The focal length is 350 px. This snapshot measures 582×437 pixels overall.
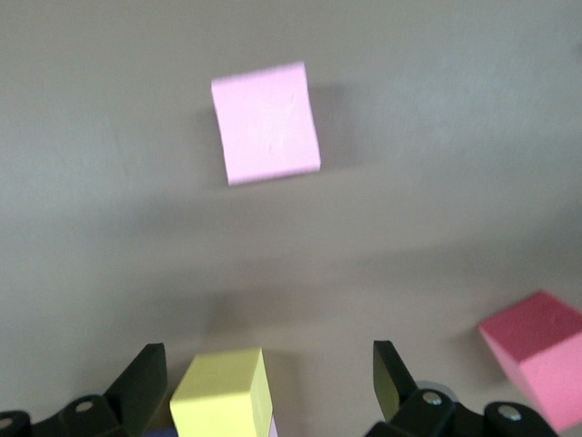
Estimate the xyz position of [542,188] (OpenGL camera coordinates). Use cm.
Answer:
(19.4, 2.4, -27.2)

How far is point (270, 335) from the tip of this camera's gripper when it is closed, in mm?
144

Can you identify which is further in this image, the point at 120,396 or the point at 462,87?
the point at 462,87

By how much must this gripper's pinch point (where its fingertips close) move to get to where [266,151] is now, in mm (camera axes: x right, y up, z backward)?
(-5, 102, -55)

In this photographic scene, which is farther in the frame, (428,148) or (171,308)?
(171,308)

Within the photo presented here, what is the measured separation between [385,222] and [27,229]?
11.87 inches

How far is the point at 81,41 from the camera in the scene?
270mm

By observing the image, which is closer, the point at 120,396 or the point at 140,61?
the point at 120,396

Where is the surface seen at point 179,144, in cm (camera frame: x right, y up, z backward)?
(-9.0, 6.0, -28.0)

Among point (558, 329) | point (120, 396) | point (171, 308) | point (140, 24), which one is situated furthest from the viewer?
point (171, 308)

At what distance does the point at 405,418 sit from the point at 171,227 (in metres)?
0.241

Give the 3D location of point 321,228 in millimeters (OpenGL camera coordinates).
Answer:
(23, -7, -285)

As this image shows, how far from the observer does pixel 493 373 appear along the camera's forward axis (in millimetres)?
300

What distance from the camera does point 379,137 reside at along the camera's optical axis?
27.1 centimetres

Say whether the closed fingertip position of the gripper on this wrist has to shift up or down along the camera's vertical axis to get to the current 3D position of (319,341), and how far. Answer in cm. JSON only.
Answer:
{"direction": "down", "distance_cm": 4.5}

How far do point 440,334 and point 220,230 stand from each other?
20.4cm

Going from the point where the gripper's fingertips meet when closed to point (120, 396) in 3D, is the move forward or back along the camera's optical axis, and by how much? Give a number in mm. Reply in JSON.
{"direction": "back", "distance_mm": 51}

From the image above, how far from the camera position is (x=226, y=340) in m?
0.305

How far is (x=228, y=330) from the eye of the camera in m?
0.304

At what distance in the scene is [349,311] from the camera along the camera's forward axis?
11.64 inches

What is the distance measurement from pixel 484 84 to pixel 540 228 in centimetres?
12.2

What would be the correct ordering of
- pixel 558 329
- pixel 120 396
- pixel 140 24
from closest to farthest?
1. pixel 120 396
2. pixel 558 329
3. pixel 140 24

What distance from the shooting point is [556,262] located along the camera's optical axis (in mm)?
281

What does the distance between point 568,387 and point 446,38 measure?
0.849ft

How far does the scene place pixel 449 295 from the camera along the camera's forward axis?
0.951ft

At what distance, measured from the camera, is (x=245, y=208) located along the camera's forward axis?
286mm

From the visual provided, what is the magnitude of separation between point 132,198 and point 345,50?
205 mm
